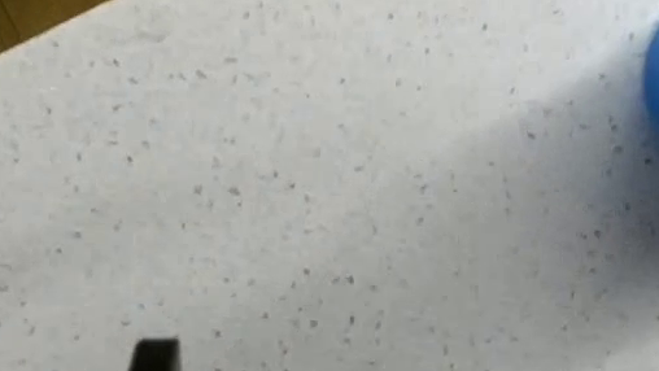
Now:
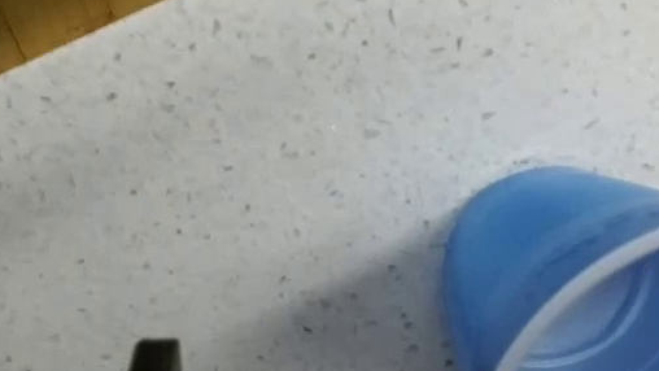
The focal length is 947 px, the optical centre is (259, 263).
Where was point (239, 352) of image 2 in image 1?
[474, 161]
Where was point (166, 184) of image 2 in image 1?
[418, 11]
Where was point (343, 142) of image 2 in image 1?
out of view
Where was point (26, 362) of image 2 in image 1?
[291, 179]
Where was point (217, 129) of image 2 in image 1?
out of view
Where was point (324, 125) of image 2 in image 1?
out of view
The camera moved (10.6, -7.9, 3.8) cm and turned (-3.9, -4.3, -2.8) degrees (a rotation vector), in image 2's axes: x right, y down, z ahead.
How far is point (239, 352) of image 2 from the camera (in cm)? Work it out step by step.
Same point in image 1: (474, 161)
Lens distortion: small
With the camera's turn undone = (474, 161) rotated by (3.9, 4.3, 2.8) degrees = (559, 105)
Disparity in x = 559 - 239 = 320 px
Pixels from centre = 559 - 259 = 300 px
Depth = (focal length · move right - pixels from centre · move ahead) / disparity = (947 · 10.6 - 300 · 3.8) / 320 = (10038.2 - 1140) / 320 = 8898.2 / 320 = 27.8 cm
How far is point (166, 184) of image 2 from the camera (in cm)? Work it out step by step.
Same point in image 1: (418, 11)
Lens distortion: small
With the camera's turn undone = (418, 11) rotated by (3.9, 4.3, 2.8) degrees = (511, -54)
Disparity in x = 511 - 166 = 345 px
Pixels from centre = 511 - 259 = 252 px
Depth = (focal length · move right - pixels from centre · move ahead) / disparity = (947 · 10.6 - 252 · 3.8) / 345 = (10038.2 - 957.6) / 345 = 9080.6 / 345 = 26.3 cm
